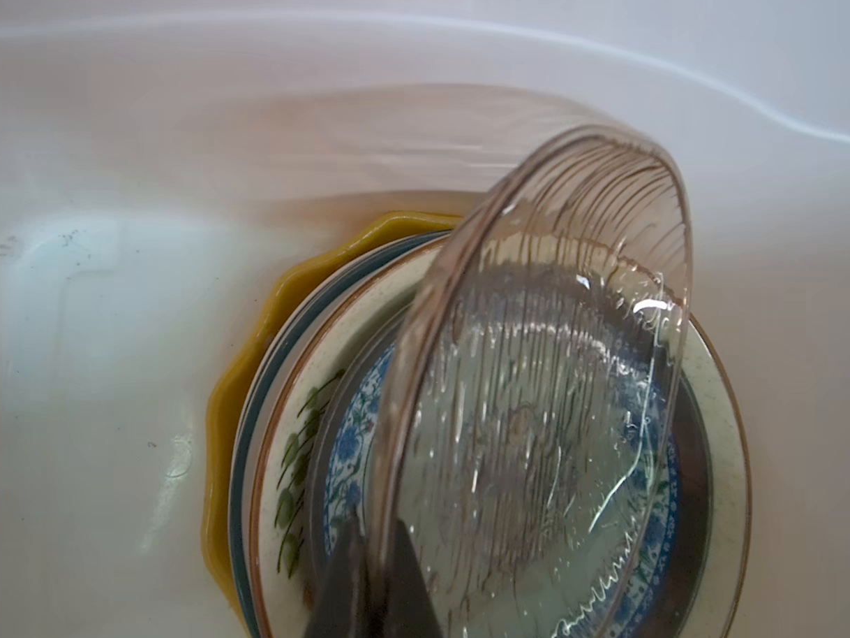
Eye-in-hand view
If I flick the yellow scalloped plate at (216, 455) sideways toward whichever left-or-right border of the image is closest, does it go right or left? left
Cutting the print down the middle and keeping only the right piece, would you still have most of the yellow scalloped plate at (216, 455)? no
